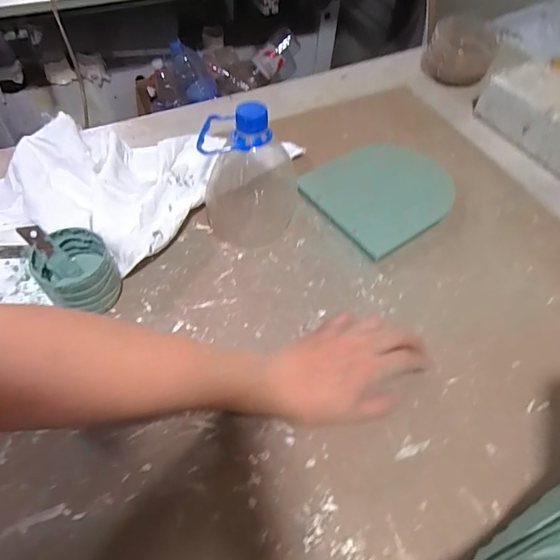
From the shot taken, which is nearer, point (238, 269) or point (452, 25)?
point (238, 269)

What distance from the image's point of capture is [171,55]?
52.92 inches

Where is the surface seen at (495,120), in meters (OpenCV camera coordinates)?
(0.310, -0.231, 0.624)

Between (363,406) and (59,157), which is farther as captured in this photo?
(59,157)

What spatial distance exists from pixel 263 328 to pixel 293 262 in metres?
0.09

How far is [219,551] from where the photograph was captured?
30.5 cm

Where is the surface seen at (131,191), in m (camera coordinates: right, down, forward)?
(-0.167, -0.099, 0.471)

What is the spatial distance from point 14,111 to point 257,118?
1.32 metres

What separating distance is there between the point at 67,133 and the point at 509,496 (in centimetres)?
54.1

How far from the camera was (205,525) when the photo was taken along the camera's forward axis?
0.31m

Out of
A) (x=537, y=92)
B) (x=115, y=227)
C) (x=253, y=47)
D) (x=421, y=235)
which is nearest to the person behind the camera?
(x=115, y=227)

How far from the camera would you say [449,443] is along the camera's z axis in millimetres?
362

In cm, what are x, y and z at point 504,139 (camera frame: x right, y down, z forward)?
(31.8, -20.1, 61.5)

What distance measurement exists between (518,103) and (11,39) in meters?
1.07

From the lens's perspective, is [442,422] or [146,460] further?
[442,422]

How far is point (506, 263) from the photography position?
481mm

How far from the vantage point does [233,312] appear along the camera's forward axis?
0.42 metres

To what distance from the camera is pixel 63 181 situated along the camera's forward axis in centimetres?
46.7

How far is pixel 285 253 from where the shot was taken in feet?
1.54

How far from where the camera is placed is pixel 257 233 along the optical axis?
0.48m

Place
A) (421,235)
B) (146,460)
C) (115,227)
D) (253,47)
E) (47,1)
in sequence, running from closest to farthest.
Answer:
(146,460), (115,227), (421,235), (47,1), (253,47)

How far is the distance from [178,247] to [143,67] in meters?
1.21

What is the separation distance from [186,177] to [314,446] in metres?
0.34
